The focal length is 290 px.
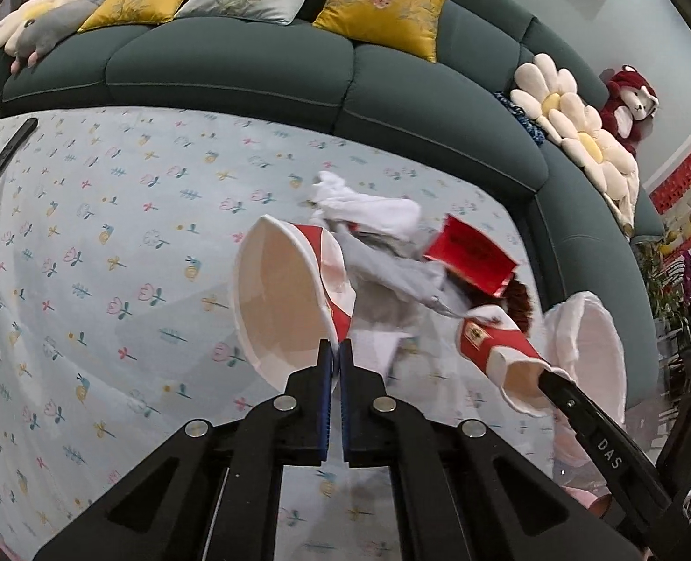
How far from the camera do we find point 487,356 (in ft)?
0.495

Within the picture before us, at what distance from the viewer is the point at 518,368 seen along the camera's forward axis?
0.133 metres

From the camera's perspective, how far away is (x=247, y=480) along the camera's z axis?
5.0 cm

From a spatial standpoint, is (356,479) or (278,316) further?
(356,479)

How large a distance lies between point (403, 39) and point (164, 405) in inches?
43.02

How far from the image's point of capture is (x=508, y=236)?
1.194 ft

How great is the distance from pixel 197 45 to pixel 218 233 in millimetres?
671

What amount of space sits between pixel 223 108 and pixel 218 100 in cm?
3.0

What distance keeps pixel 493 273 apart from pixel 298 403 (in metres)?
0.256

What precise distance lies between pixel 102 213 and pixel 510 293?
0.415m

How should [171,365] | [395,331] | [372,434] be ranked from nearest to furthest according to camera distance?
[372,434]
[171,365]
[395,331]

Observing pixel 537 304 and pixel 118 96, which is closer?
pixel 537 304

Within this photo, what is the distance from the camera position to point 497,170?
28.70 inches

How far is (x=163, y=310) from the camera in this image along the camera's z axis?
18.7cm

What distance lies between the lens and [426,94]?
2.076 feet

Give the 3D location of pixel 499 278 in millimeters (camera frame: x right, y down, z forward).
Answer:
(158, -1, 265)

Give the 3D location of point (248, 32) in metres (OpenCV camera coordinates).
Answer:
(-0.262, -0.685, 0.537)

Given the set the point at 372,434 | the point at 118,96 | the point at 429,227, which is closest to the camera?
the point at 372,434

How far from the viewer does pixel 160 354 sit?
173 mm

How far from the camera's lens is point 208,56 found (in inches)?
19.17

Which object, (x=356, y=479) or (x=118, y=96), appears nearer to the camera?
(x=356, y=479)

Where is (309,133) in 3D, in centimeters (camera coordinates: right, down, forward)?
(-4.4, -18.3, 32.5)

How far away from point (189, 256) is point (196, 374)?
0.315 ft
